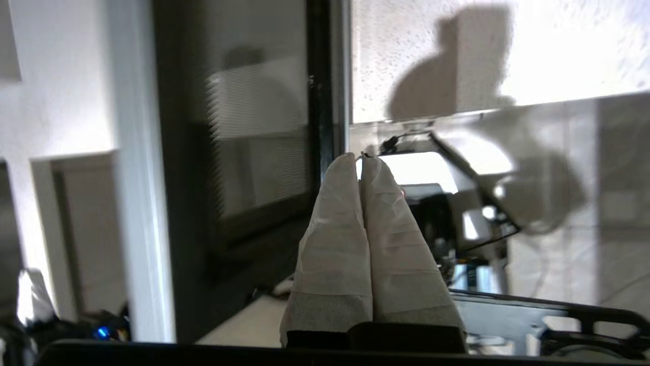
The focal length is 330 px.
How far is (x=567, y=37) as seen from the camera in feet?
0.98

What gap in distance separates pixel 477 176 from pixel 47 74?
3.914ft

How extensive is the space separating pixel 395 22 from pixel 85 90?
2.021ft

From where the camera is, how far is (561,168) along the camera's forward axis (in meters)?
0.99

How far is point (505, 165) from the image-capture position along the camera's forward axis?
1057mm

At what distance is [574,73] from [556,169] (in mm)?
851

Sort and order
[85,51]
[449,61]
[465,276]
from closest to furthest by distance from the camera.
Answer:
1. [449,61]
2. [85,51]
3. [465,276]

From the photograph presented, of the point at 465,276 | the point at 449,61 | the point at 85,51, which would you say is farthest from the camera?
the point at 465,276

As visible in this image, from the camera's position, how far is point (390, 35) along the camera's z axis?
0.37 meters

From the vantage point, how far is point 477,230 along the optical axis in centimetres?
92.4

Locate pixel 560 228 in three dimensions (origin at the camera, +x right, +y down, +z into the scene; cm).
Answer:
(74.3, 14.1, 102.3)

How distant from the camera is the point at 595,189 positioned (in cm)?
96.7

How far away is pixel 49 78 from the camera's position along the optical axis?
68.4 centimetres

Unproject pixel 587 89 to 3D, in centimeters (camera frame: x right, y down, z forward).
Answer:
(24.3, -8.8, 30.0)

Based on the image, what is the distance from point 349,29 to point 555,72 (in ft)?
0.72

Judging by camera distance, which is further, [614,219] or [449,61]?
[614,219]

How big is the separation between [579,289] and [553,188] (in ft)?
1.12

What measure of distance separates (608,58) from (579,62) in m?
0.02

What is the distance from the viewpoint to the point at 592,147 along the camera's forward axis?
0.95 meters

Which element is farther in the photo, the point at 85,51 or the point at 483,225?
the point at 483,225

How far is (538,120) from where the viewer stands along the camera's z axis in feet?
3.29

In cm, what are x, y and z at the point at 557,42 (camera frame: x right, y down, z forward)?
(21.8, -13.3, 30.3)
